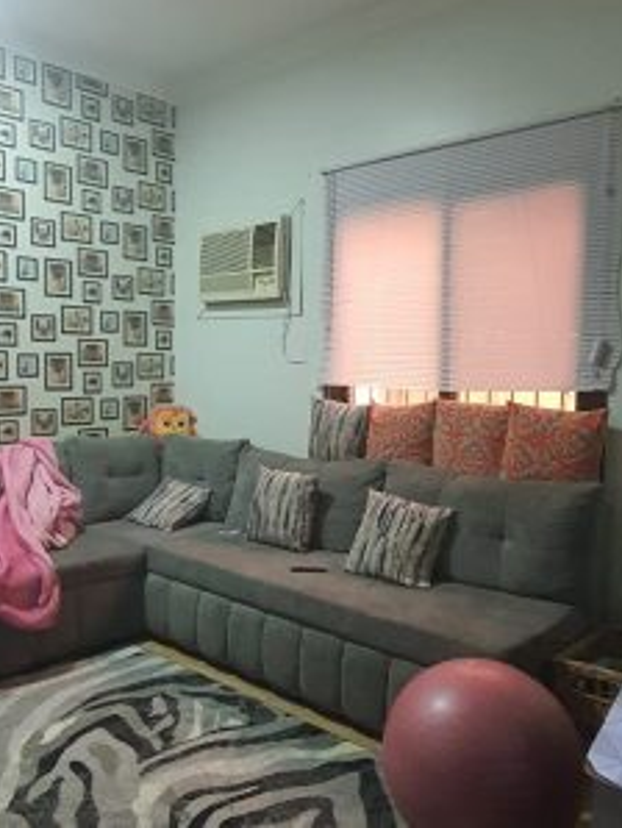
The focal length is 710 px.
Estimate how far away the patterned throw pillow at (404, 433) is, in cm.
321.7
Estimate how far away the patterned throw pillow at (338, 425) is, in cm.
346.3
